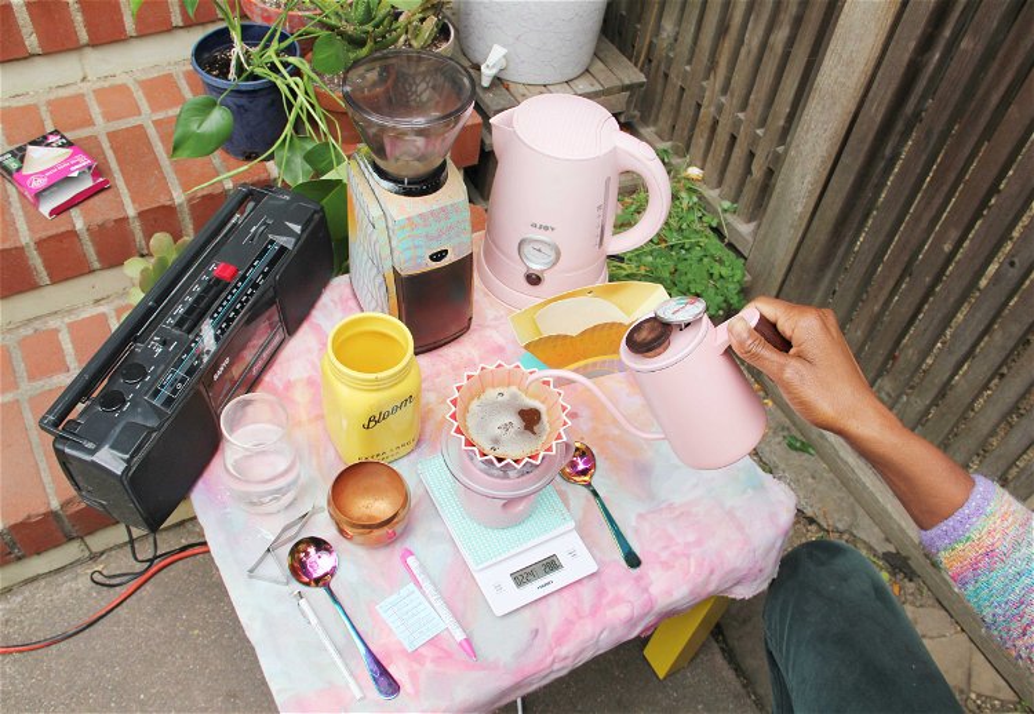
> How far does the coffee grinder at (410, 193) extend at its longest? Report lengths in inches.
Best guess, 12.1 inches.
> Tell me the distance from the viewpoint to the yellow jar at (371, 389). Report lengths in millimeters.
1134 millimeters or so.
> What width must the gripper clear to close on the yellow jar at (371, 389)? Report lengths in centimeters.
I'd estimate 9.6 centimeters.
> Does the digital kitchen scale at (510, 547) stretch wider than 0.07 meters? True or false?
true
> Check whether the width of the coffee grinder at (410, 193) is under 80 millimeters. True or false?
false
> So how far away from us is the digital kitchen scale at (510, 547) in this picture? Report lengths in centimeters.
I'd estimate 117.1 centimeters.
